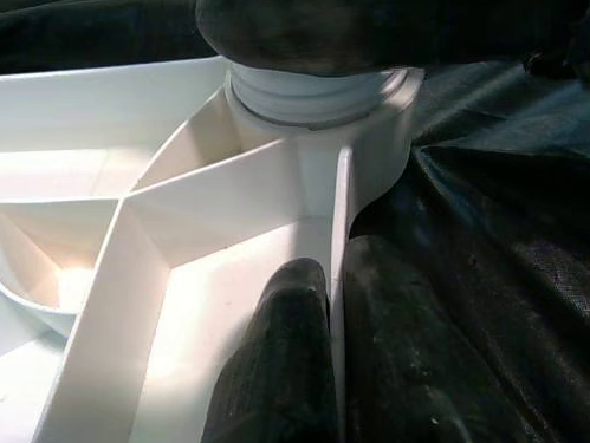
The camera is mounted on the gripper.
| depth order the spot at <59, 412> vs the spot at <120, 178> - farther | the spot at <120, 178> |
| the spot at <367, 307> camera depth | 71 mm |
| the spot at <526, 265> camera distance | 115 mm |
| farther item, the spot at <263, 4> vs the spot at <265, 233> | the spot at <265, 233> |
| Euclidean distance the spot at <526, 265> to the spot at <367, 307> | 62 mm |
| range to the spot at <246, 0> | 89 mm |
